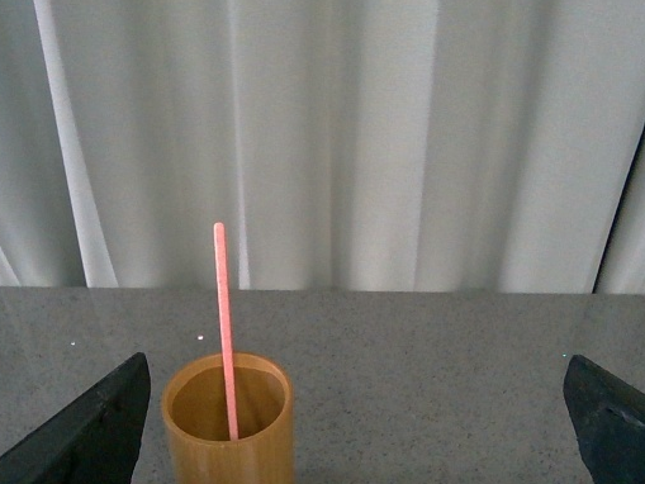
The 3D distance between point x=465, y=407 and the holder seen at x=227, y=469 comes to 27.0 cm.
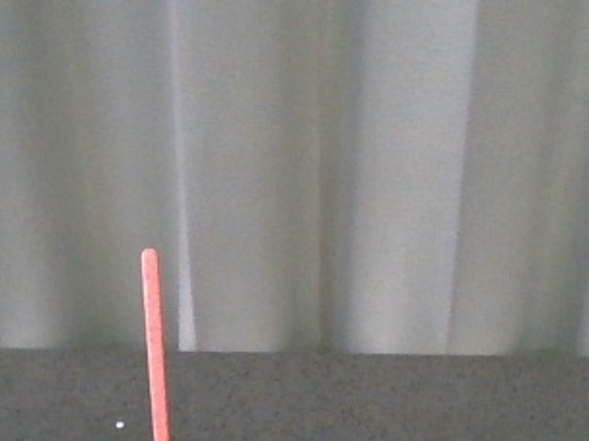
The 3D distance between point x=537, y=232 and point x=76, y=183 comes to 36.0 cm.
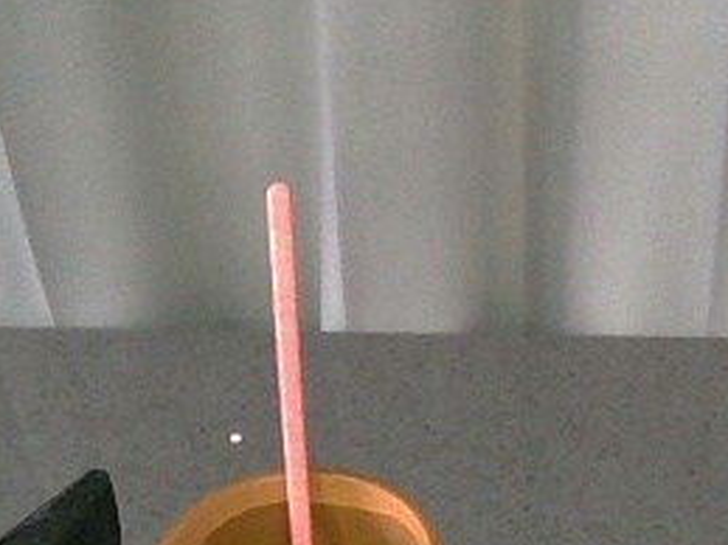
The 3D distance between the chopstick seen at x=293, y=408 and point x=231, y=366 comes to 29.7 cm.
